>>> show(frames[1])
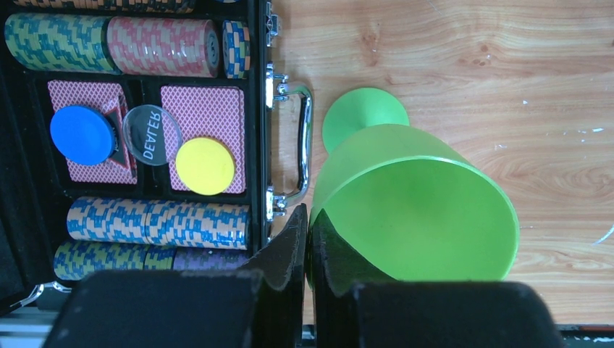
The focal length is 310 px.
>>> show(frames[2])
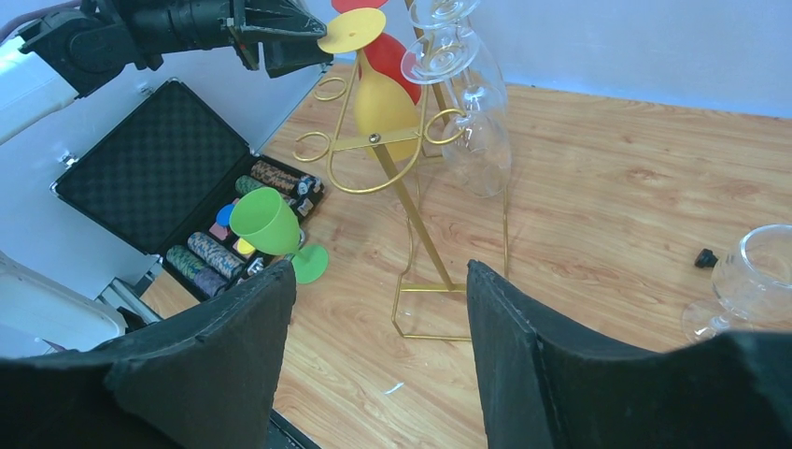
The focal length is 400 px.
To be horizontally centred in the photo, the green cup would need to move right.
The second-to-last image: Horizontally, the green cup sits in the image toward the right.
